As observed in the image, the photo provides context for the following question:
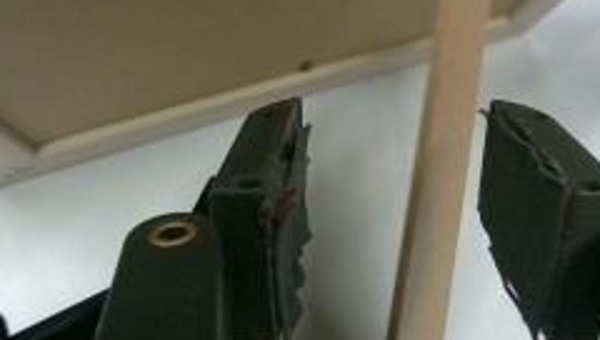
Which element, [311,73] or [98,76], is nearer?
[98,76]

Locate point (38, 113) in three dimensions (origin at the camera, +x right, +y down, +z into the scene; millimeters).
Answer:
(-84, -19, 182)

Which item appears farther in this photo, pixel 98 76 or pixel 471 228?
pixel 471 228

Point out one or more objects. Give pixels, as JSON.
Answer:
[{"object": "leg", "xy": [441, 178]}]

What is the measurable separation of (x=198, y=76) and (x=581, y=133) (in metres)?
0.166

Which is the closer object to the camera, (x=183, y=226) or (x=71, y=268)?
(x=183, y=226)

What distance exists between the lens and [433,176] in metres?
0.095

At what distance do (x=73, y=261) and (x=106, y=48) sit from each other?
0.283ft

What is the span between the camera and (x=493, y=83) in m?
0.247

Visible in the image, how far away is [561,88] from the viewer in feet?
0.801

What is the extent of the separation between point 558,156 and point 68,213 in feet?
0.607

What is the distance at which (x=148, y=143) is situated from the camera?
9.07 inches

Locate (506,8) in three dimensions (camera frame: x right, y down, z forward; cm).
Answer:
(9.1, -7.1, 22.8)

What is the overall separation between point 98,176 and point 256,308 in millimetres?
160

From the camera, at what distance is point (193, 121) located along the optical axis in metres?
0.224

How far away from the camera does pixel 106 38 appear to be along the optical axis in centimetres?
15.0

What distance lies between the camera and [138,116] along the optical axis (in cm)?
21.2

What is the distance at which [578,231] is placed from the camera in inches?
2.86
